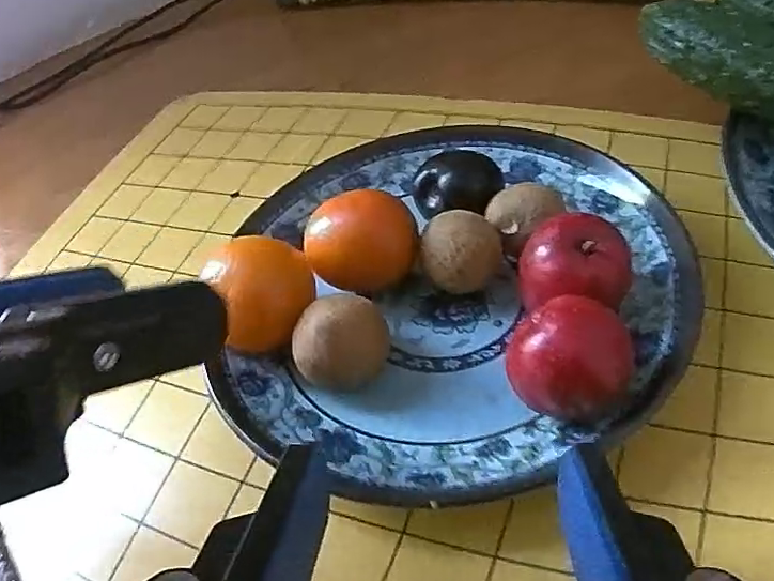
### Which way, right or left in the image, would the brown fruit at 460,242 be shoved if the orange at 264,285 were pushed straight into it?
right

### Of the two ends of the x-interval covering the tan round fruit at 341,338 and the brown fruit at 460,242, which, left or right, is set by the tan round fruit at 341,338?
left

### Would the orange at 264,285 get closer to the centre if the camera's view shifted right?
no

